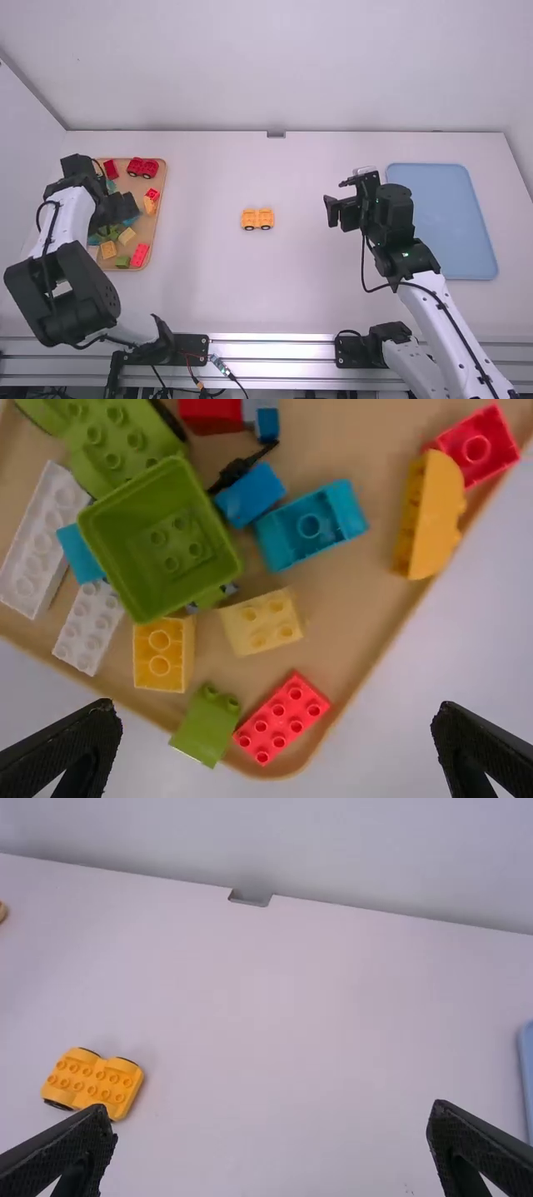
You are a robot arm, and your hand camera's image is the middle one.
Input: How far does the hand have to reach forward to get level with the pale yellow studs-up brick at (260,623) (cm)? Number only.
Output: 9.6
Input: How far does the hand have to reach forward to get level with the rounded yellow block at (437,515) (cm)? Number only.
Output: 9.4
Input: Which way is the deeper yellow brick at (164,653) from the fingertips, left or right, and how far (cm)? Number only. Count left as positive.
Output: +6.8
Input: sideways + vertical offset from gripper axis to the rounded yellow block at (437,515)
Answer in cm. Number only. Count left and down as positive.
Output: [-8.1, -4.0]
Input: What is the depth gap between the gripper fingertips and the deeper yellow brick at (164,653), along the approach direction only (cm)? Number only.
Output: 9.5
